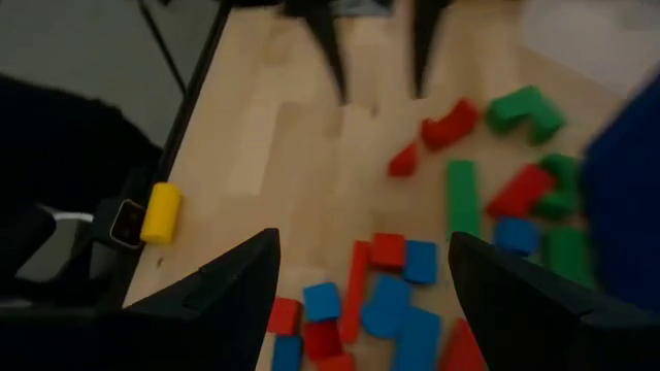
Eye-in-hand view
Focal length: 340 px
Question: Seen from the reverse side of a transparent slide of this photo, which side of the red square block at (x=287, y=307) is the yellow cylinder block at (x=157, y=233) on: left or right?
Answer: right

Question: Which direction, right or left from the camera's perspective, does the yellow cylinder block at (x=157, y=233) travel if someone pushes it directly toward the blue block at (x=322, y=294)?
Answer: right

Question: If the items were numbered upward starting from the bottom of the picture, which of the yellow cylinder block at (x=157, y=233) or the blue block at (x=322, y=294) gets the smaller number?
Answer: the blue block

